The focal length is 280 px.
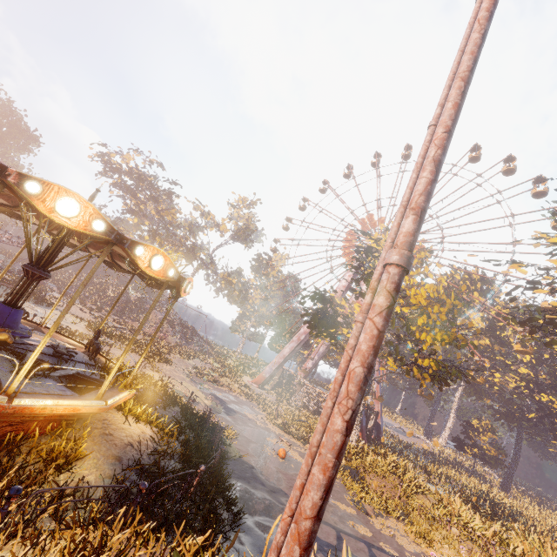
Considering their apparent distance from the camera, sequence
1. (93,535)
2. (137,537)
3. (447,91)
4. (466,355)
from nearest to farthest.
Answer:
(93,535) < (137,537) < (447,91) < (466,355)

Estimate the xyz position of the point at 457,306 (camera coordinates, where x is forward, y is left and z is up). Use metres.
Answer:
(22.20, -14.26, -2.26)

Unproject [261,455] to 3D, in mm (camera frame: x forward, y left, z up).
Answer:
(14211, 866, -9037)

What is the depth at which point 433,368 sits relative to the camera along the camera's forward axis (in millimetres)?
18625

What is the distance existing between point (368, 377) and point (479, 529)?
19.2 metres

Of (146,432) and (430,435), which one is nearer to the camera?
(146,432)

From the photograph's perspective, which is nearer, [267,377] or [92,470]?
[92,470]

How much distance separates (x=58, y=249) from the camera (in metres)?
8.23

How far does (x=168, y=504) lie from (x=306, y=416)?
90.9 ft

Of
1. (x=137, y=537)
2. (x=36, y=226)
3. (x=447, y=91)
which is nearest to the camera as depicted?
(x=137, y=537)

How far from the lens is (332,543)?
9227 mm

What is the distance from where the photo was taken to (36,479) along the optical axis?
15.6 ft

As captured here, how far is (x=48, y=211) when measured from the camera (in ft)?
16.7

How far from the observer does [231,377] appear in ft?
105

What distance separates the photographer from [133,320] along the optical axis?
45969 mm

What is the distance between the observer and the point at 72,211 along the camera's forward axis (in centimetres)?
527

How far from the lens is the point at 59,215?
17.0 ft

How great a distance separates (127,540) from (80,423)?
3269 mm

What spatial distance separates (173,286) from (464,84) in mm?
8759

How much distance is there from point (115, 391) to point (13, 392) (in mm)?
2643

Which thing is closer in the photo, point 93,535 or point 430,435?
point 93,535

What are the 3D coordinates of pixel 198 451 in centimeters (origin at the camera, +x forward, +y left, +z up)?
(881, 252, -547)

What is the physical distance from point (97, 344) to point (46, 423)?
4366 mm
